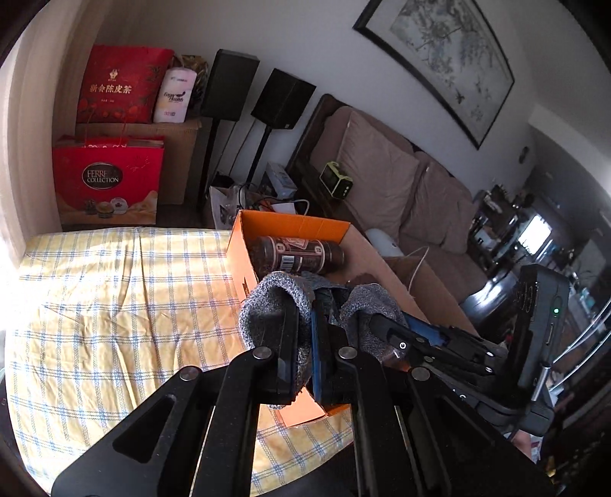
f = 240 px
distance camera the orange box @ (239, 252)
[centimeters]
Roughly 31.8 centimeters.
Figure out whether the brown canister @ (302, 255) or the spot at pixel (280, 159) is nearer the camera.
It's the brown canister @ (302, 255).
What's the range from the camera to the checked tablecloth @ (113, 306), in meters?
The camera is 0.226 meters from the checked tablecloth @ (113, 306).
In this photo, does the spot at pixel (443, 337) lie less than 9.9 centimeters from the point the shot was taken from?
No.
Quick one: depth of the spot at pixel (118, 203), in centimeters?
I'd say 47.2 centimeters.
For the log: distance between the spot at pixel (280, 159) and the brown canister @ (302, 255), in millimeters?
About 874 millimeters apart.
